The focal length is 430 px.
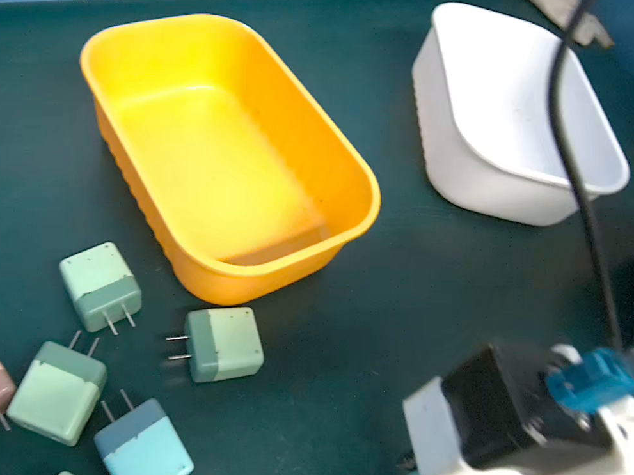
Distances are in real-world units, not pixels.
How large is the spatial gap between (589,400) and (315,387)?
18.3 cm

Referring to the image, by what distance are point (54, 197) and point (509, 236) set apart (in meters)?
0.40

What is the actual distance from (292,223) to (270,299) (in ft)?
0.23

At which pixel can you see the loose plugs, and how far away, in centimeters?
(58, 391), 21.1 centimeters

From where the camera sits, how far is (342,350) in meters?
0.32

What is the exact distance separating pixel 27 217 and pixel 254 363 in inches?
7.60

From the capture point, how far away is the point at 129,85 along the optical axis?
0.36 meters

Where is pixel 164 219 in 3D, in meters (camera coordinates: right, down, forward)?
(-0.094, -0.010, 0.250)

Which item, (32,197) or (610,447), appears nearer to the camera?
(610,447)

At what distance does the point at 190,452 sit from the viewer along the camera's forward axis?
0.24 metres

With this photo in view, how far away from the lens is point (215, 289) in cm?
27.4

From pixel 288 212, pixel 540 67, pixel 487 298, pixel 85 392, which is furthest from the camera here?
pixel 540 67

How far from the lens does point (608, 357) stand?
136 millimetres

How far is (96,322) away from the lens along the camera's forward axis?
0.25m

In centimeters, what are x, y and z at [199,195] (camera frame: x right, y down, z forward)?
(-9.7, -3.1, 33.9)

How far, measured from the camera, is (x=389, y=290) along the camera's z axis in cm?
36.1

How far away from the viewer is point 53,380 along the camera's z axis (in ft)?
0.70

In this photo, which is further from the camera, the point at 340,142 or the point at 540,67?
the point at 540,67
